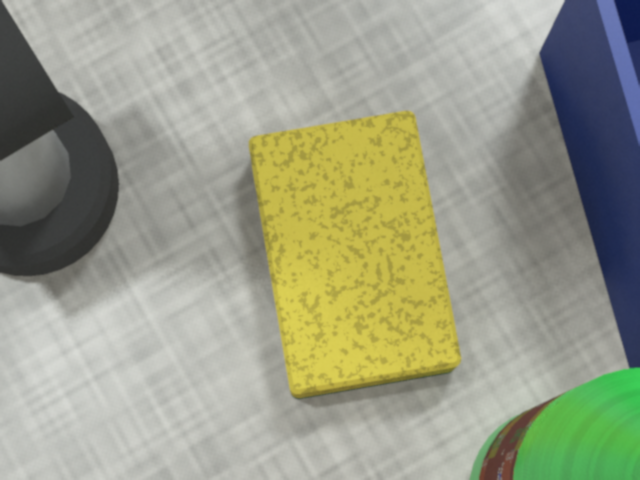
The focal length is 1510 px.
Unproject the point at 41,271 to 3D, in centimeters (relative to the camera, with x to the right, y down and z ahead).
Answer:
(-12.2, 1.4, 66.4)

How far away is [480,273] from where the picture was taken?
678 millimetres

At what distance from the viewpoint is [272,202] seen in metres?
0.649

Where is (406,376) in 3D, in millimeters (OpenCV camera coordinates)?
(37, 58, 643)

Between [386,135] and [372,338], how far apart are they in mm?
88

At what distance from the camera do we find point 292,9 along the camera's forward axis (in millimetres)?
699

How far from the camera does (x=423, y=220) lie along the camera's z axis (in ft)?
2.126

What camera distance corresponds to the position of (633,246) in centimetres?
61.0

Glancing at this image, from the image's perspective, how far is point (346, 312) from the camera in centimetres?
64.1

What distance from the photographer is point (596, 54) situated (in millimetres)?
594

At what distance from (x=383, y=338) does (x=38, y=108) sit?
198 millimetres

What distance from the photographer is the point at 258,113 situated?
690 millimetres

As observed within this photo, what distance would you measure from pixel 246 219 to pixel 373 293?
0.075m

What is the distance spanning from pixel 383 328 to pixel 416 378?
0.123 ft

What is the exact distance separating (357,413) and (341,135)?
12.2 cm

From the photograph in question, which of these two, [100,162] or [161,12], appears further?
[161,12]

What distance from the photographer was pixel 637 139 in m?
0.566

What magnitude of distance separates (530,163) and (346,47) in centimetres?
10.0

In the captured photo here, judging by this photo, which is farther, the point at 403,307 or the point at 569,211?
the point at 569,211

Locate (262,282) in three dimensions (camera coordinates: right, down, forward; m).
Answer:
(-0.026, 0.019, 0.676)

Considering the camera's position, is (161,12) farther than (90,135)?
Yes
